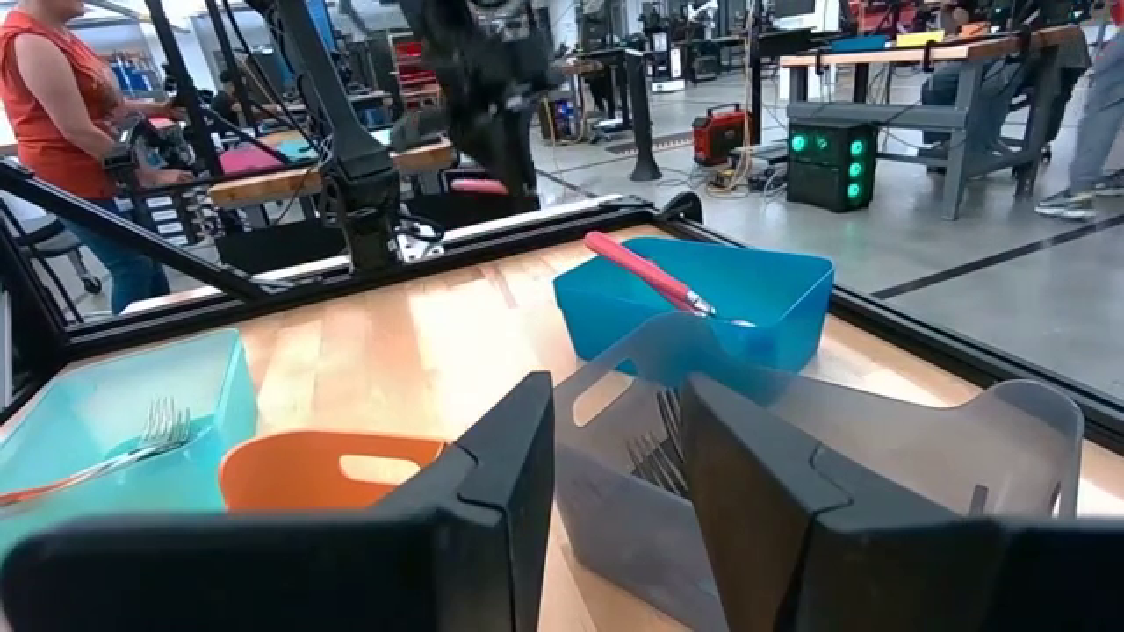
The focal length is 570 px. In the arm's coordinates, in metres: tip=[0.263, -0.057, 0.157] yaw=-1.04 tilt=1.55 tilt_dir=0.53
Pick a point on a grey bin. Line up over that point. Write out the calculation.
Grey bin: at (896, 443)
Where the gripper would land: below the image
Gap right in the image ≈ 0.137 m
Gap up in the image ≈ 0.138 m
Image right, in the arm's axes = (cos(yaw), sin(yaw)) = (cos(-1.04), sin(-1.04)) = (0.506, -0.862)
Image up, in the arm's axes = (-sin(yaw), cos(yaw)) = (0.862, 0.506)
Move = gap right · image right + gap up · image up = 0.137 · (0.506, -0.862) + 0.138 · (0.862, 0.506) = (0.188, -0.048) m
New position = tip + move = (0.263, -0.057) + (0.188, -0.048) = (0.451, -0.105) m
Distance to move = √(0.188² + (-0.048)²) = 0.194 m
Lined up before the move (within 0.02 m)? 0.194 ≥ 0.02, so no
